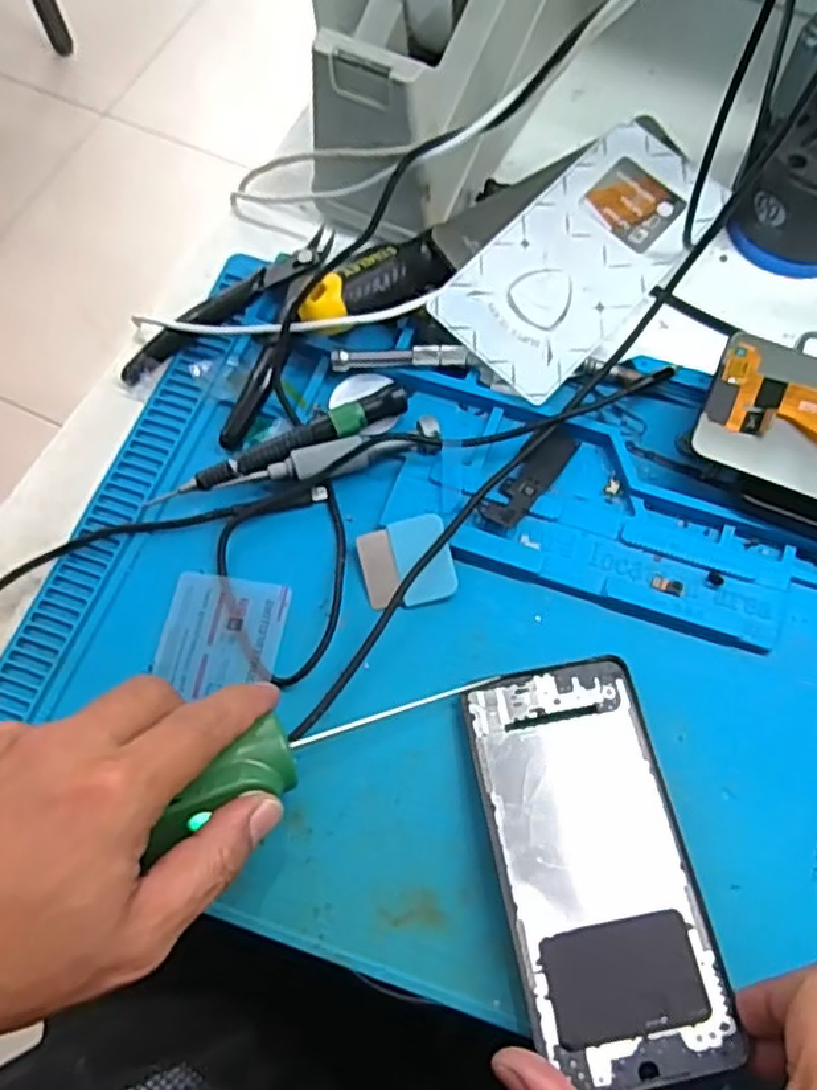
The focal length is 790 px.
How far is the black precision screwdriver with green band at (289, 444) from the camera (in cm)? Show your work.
Endpoints: (171, 492), (407, 392)
Actual size ≈ 12.3 cm
Apparent size = √((407 − 171)² + (492 − 392)²) = 256 px
Depth = focal length × actual size ÷ apparent size = 790 × 12.3 ÷ 256 = 38.0 cm
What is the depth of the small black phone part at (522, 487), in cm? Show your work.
Endpoints: (572, 433), (486, 529)
Actual size ≈ 6.2 cm
Apparent size = √((572 − 486)² + (529 − 433)²) = 129 px
Depth = focal length × actual size ÷ apparent size = 790 × 6.2 ÷ 129 = 38.0 cm
